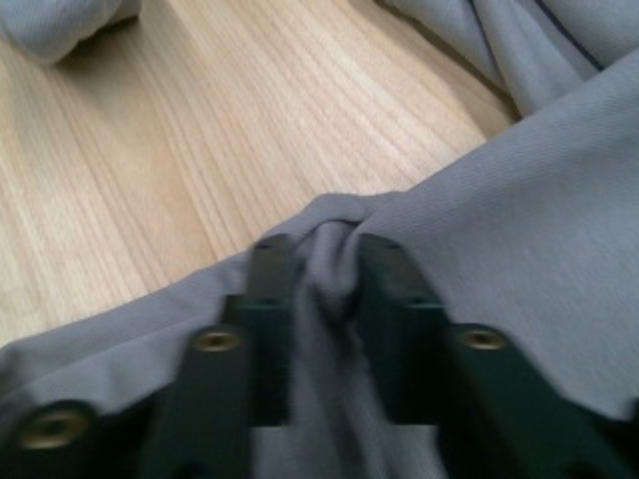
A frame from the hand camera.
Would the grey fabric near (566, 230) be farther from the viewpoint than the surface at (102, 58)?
Nope.
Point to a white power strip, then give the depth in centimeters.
I can't find the white power strip in this picture.
